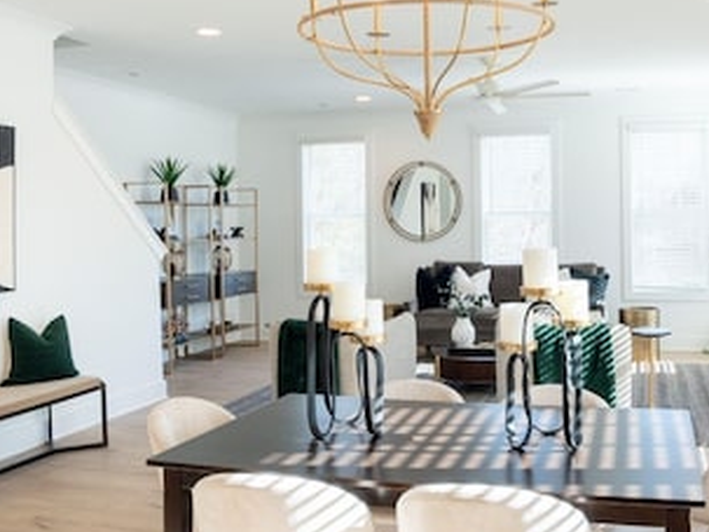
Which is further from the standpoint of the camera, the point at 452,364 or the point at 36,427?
the point at 452,364

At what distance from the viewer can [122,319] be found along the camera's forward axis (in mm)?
6419

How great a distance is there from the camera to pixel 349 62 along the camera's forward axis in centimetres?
675

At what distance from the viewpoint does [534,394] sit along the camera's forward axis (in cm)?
319

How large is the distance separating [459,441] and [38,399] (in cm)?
319

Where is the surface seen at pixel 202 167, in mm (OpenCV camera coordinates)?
(-1636, -1085, 9404)

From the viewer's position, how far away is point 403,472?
2.26m

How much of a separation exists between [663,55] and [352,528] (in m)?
5.45

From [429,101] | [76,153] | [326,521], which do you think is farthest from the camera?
[76,153]

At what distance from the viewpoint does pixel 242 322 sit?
33.2 feet

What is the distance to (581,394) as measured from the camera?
2.75 metres

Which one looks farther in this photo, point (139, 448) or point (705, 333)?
point (705, 333)

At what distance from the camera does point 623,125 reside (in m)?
8.51

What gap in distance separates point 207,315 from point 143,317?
2.69 meters

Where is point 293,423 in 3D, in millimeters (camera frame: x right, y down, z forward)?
(-196, 525, 2897)

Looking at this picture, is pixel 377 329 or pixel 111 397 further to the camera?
pixel 111 397

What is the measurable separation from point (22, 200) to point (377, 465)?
3.92 metres

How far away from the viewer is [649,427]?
2641 millimetres

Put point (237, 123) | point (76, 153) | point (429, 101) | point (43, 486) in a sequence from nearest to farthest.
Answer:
point (429, 101) → point (43, 486) → point (76, 153) → point (237, 123)

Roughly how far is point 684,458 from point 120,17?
4430 millimetres

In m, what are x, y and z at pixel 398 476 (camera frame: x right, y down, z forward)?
(0.12, 0.55, 2.23)

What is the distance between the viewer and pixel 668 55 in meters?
6.39

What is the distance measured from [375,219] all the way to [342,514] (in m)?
7.50
